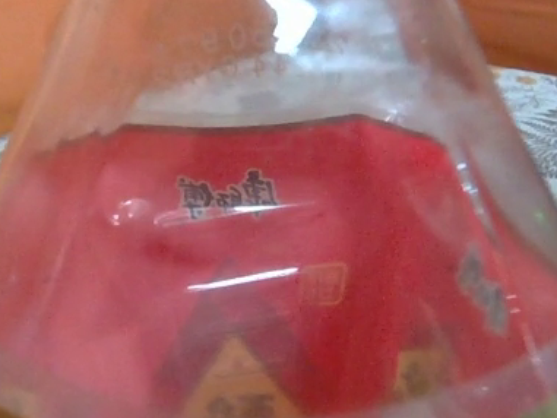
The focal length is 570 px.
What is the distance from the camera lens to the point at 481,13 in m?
0.664

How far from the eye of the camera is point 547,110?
1.735 feet

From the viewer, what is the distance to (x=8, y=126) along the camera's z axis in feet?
1.829

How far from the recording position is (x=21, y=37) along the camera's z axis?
0.543 metres

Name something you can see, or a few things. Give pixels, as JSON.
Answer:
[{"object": "red labelled plastic bottle", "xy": [252, 351]}]
